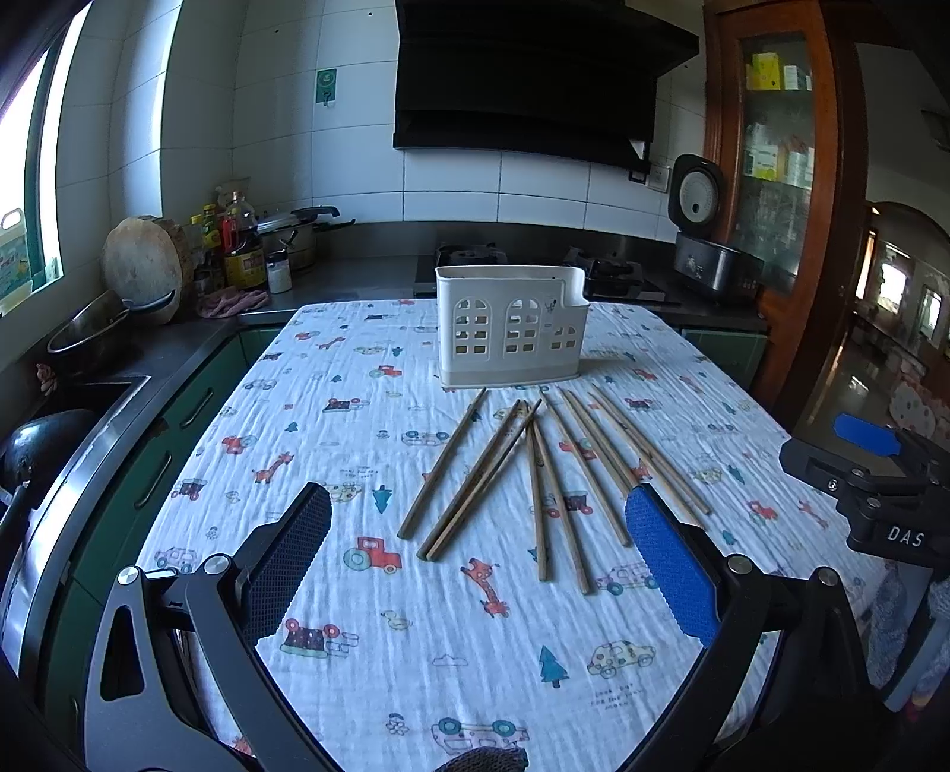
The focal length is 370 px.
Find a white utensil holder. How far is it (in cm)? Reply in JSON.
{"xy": [512, 325], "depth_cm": 43.6}
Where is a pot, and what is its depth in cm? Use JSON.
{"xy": [282, 231], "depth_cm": 91.5}
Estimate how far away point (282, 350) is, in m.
0.548
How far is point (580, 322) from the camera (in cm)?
46.3
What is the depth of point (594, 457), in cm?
36.5
